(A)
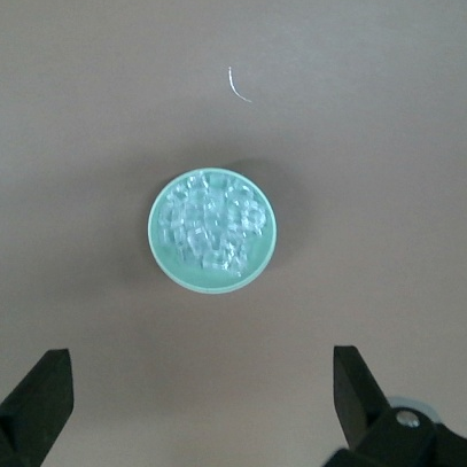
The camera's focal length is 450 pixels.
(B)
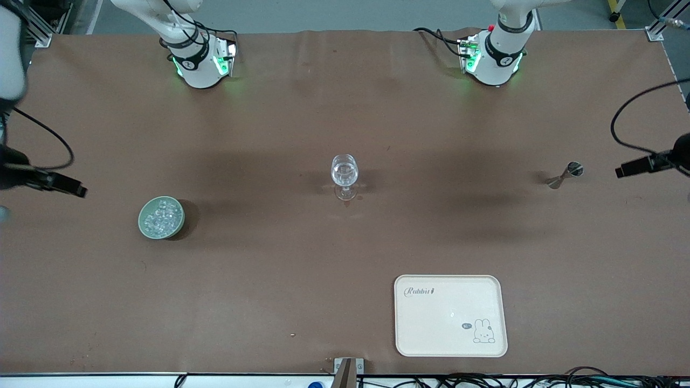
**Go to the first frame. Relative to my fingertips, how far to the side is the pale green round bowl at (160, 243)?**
0.064 metres left

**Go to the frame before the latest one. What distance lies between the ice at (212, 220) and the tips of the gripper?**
Roughly 0.317 metres

